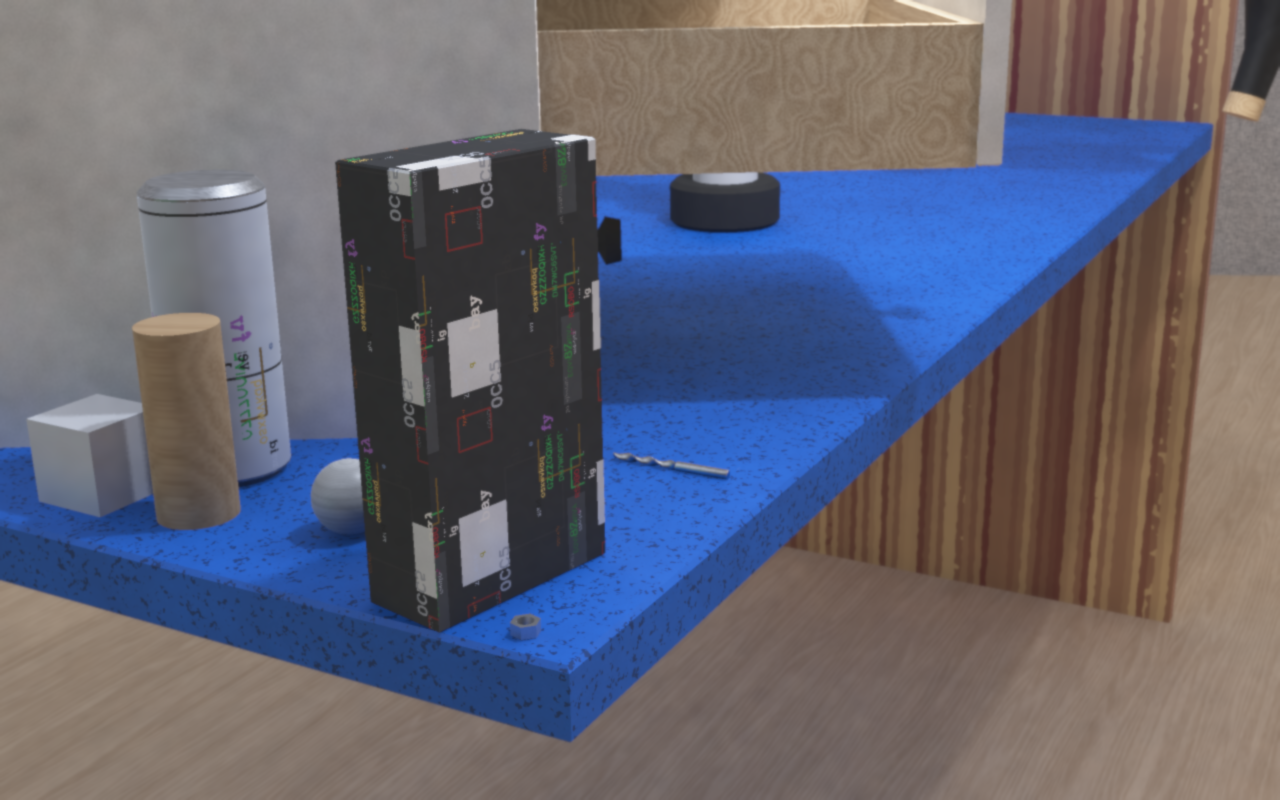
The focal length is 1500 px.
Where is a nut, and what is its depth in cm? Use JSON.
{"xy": [525, 626], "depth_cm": 52.1}
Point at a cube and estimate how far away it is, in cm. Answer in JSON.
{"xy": [91, 455], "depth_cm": 62.5}
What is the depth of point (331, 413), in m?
0.718
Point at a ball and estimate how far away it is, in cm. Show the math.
Position in the image: (339, 497)
Edges: (333, 462), (339, 533)
Apparent span = √((339 − 333)² + (533 − 462)²) = 71 px
Physical span ≈ 2.9 cm
Distance from the camera = focal length × physical span ÷ apparent span = 1500 × 2.9 ÷ 71 = 61.3 cm
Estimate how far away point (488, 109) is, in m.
0.675
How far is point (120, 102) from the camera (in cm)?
66.8
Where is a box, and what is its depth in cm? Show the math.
Position in the image: (475, 367)
Edges: (463, 138), (501, 602)
Apparent span = √((501 − 463)² + (602 − 138)²) = 466 px
Physical span ≈ 16.8 cm
Distance from the camera = focal length × physical span ÷ apparent span = 1500 × 16.8 ÷ 466 = 54.1 cm
